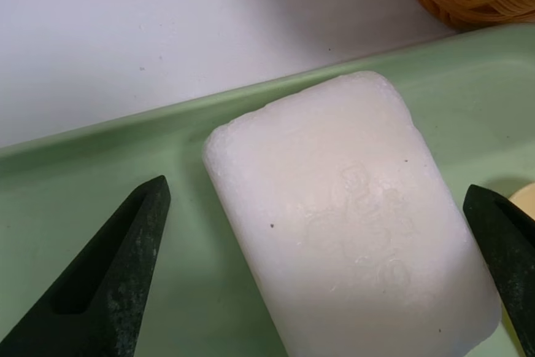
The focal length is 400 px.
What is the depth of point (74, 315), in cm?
7.3
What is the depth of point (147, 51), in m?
0.14
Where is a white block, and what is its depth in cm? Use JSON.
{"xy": [350, 241], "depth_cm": 10.1}
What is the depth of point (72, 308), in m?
0.08
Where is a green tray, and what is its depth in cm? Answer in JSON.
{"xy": [3, 229], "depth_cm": 12.2}
